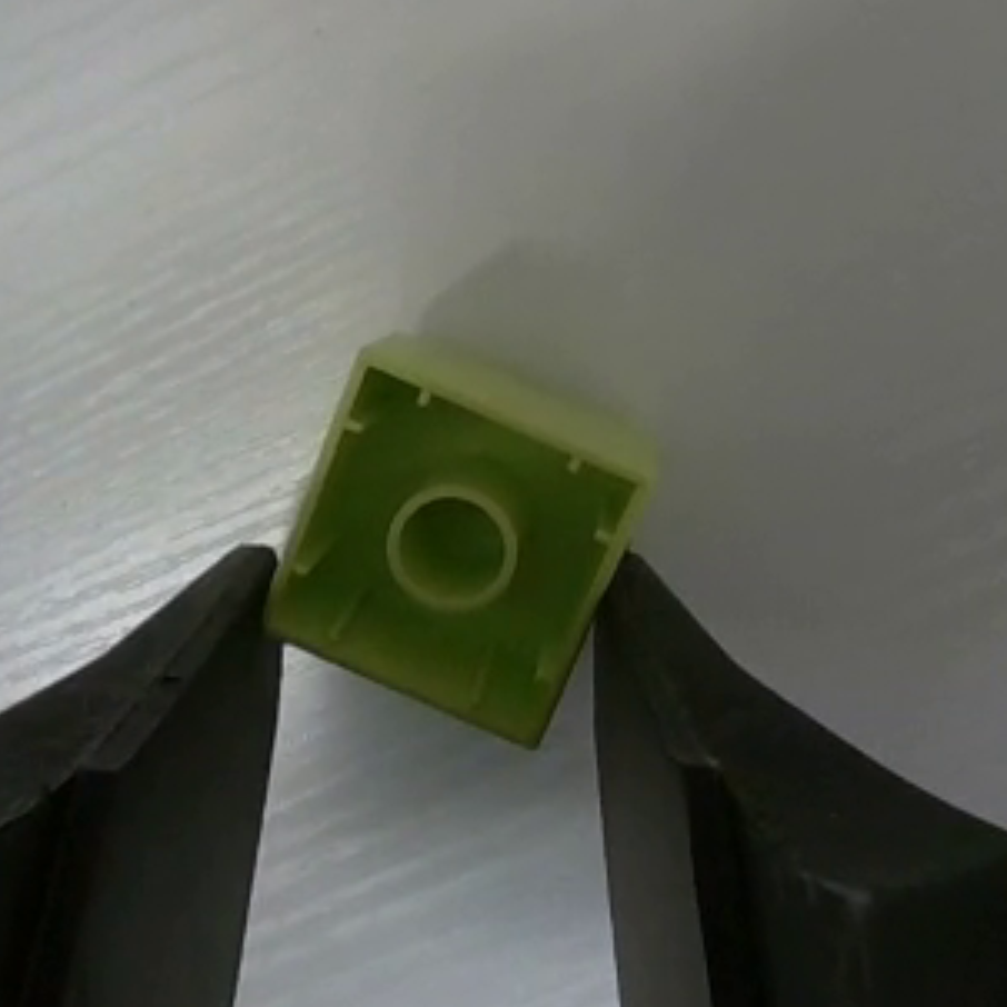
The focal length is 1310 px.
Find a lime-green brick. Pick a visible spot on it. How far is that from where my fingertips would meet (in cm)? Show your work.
Where the fingertips would meet: pixel (434, 582), depth ≈ 14.9 cm
Lime-green brick: pixel (475, 505), depth ≈ 13.0 cm
Ahead = object depth - fingertip depth = 13.0 - 14.9 = -1.9 cm
Right of the fingertips ≈ 0.5 cm
Down from the fingertips ≈ -1.0 cm
Straight-line distance = √(ahead² + right² + down²) = √((-1.9)² + 0.5² + (-1.0)²) = 2.2 cm
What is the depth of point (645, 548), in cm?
14.7
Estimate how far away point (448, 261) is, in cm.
14.5
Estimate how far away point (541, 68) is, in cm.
14.0
